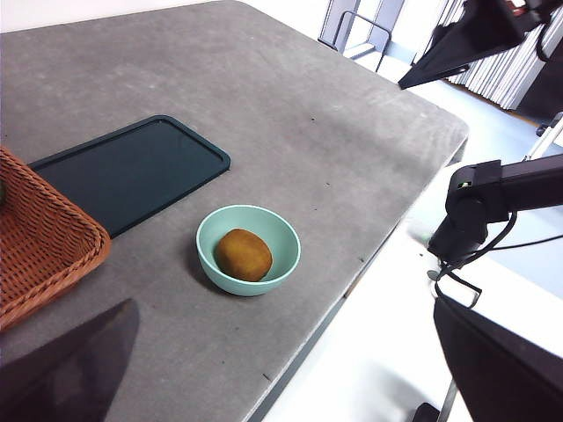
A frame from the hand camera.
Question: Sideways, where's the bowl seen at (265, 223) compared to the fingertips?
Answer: Roughly 3.0 cm left.

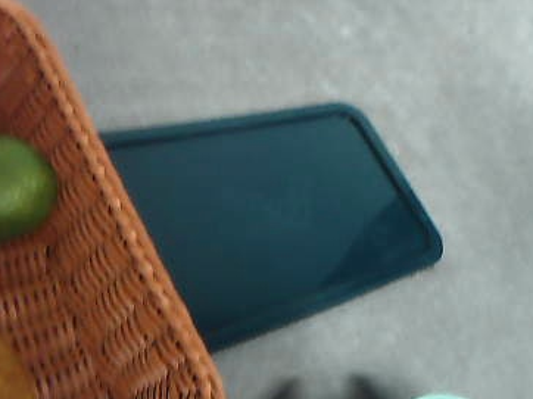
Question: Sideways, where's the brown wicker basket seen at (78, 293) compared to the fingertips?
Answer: Roughly 13.4 cm left.

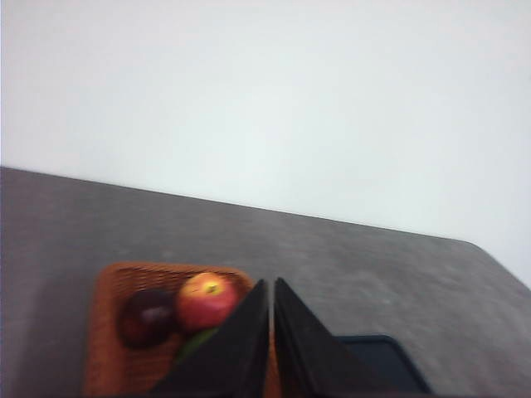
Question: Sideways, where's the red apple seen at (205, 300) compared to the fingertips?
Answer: Roughly 7.8 cm left.

